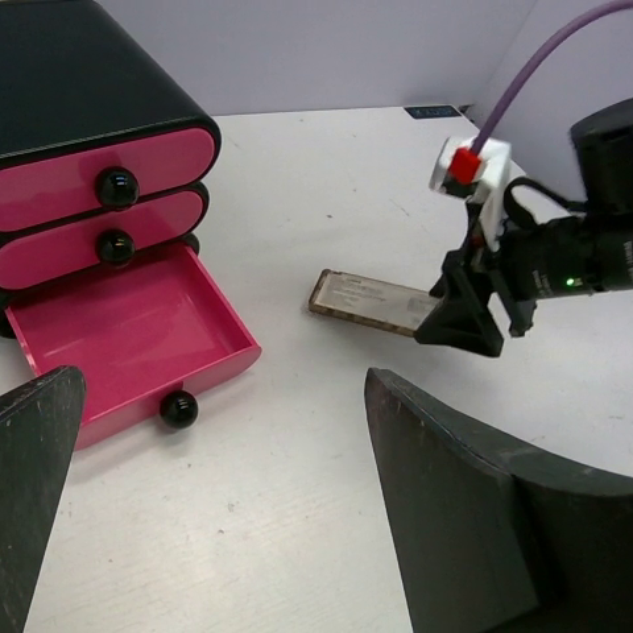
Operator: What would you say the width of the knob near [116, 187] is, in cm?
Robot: ~2.9 cm
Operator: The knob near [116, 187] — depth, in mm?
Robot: ~346 mm
